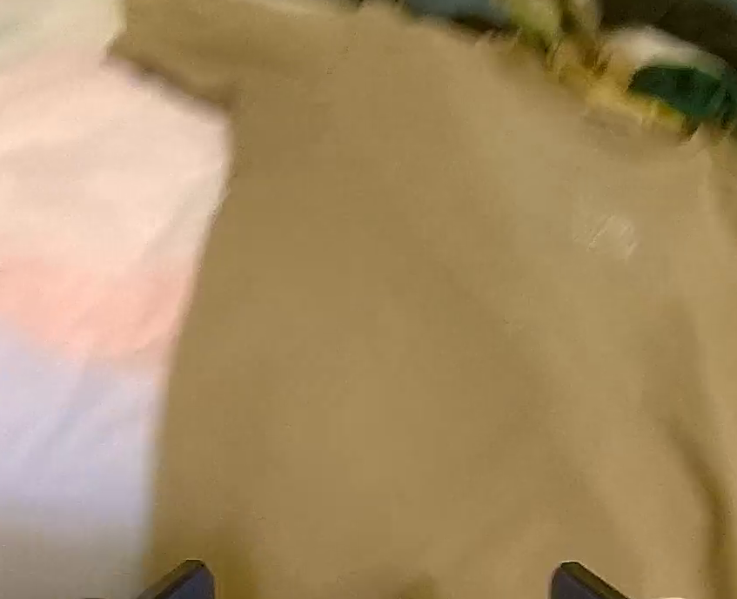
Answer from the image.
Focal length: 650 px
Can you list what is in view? There is a tan T-shirt, a pale multicoloured cloth, some blurry yellow, green and dark items at the top, and two dark gripper tips at the bottom.
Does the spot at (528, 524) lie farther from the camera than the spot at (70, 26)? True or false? False.
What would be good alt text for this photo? A blurry close view from above of a tan short-sleeved shirt spread out on pale fabric, with gripper tips at the bottom edge.
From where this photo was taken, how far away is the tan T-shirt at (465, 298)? Approximately 306mm.
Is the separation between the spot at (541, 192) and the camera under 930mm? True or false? True.
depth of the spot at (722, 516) It's about 261mm away.
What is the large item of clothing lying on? It is lying on a pale cloth with white, pink and bluish areas.
